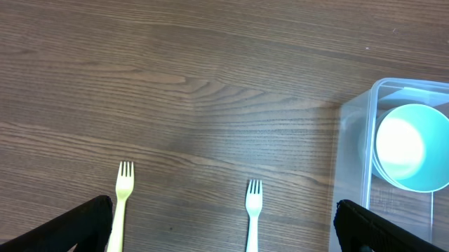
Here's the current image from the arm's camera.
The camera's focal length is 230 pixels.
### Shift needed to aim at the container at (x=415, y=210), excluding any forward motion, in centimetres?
right by 30.4 centimetres / down by 20.7 centimetres

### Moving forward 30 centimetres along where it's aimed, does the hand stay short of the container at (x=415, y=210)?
nope

